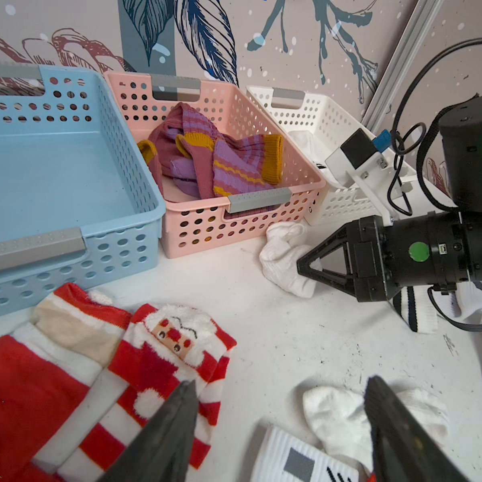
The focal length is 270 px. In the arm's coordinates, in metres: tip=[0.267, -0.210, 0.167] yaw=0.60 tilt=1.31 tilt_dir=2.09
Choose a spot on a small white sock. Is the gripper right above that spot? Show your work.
Small white sock: pixel (340, 413)
Spot straight below the gripper: (218, 474)
Error right in the image ≈ 0.093 m
Error up in the image ≈ 0.036 m
Image right, in the arm's axes = (cos(yaw), sin(yaw)) = (cos(0.60), sin(0.60)) = (0.825, 0.565)
Image up, in the arm's axes = (-sin(yaw), cos(yaw)) = (-0.565, 0.825)
Move = error right · image right + error up · image up = 0.093 · (0.825, 0.565) + 0.036 · (-0.565, 0.825) = (0.056, 0.082) m
New position = tip + move = (0.267, -0.210) + (0.056, 0.082) = (0.323, -0.128) m
Distance to move = √(0.056² + 0.082²) = 0.099 m
Lined up (within 0.02 m)? 0.099 ≥ 0.02, so no
